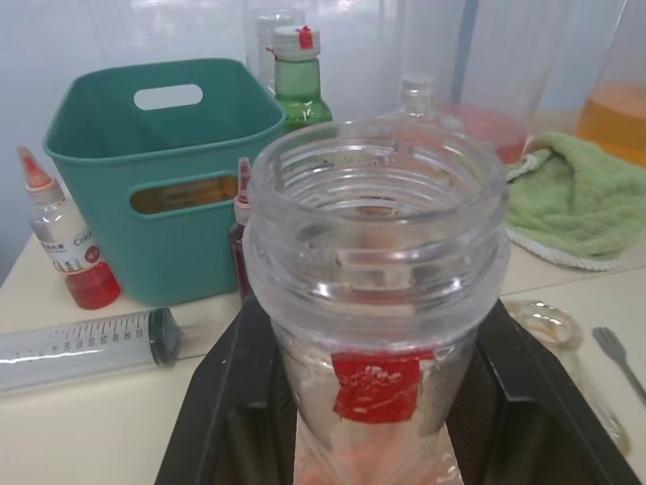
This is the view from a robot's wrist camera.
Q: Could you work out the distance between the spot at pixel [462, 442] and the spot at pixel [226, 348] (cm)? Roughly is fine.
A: 4
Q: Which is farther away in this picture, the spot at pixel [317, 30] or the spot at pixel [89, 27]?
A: spot at pixel [89, 27]
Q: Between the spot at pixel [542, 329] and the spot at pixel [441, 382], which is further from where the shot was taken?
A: spot at pixel [542, 329]
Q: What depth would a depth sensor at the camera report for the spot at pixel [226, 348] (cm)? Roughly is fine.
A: 6
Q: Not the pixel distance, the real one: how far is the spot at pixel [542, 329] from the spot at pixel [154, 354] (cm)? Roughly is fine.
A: 30
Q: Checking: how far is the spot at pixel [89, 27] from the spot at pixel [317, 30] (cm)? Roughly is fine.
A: 41
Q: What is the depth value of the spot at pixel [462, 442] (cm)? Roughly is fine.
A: 7
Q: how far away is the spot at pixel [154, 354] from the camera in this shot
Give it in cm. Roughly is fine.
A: 28
